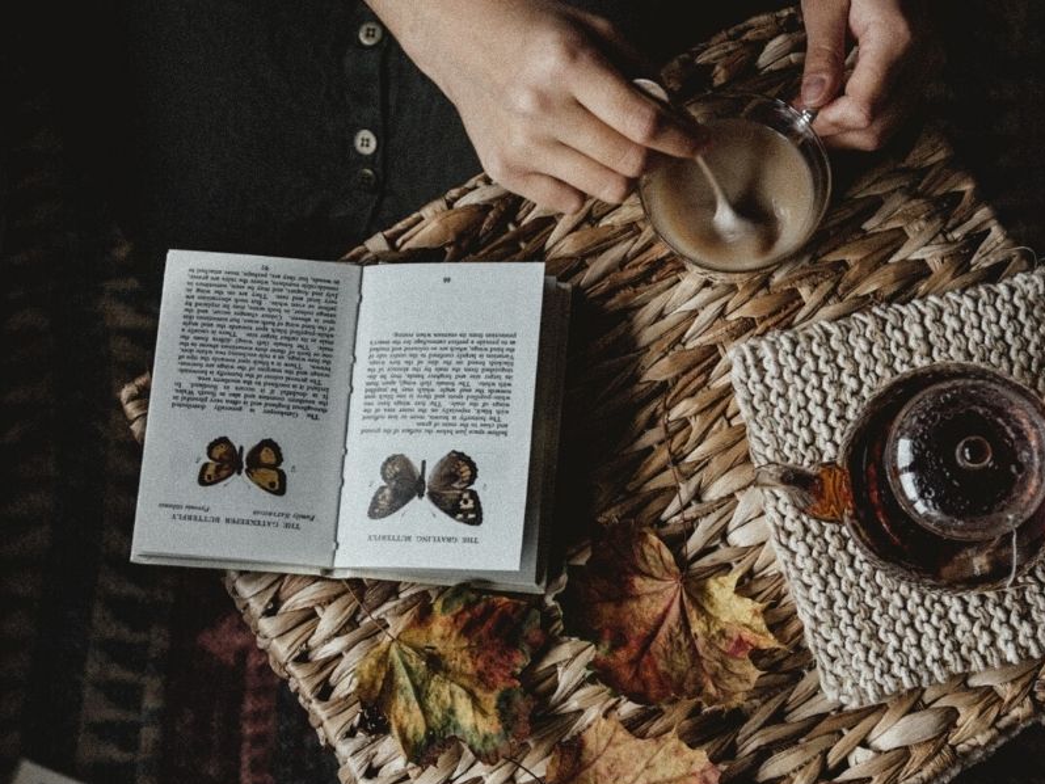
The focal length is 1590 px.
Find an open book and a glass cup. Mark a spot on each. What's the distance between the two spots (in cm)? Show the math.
Open book: at (353, 417), depth ≈ 77.1 cm
Glass cup: at (749, 182), depth ≈ 74.4 cm
Gap across the image ≈ 21.9 cm
Depth gap = 77.1 - 74.4 = 2.7 cm
Distance = sqrt(gap across the image^2 + depth gap^2) = sqrt(21.9^2 + 2.7^2) = 22.1 cm
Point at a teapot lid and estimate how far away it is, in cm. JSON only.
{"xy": [970, 458], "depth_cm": 68.3}
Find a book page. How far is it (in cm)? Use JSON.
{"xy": [248, 412], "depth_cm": 76.7}
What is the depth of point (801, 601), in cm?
73.0
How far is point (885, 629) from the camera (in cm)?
72.8
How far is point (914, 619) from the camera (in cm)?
72.7
